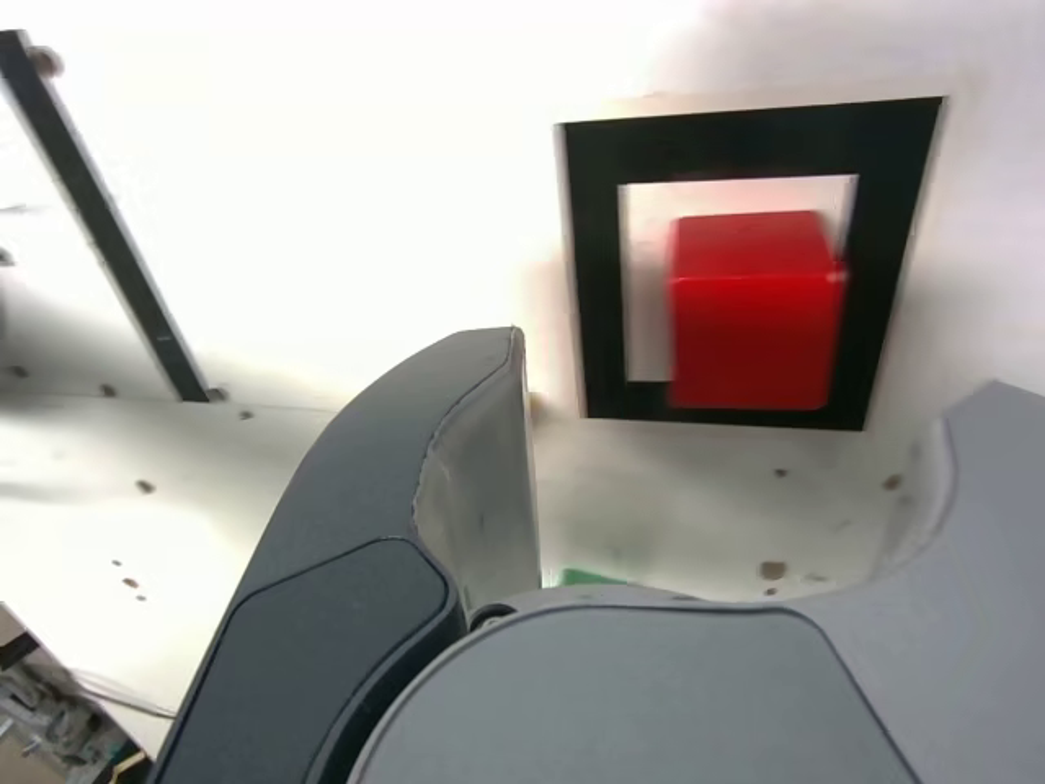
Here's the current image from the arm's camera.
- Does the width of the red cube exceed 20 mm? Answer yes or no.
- yes
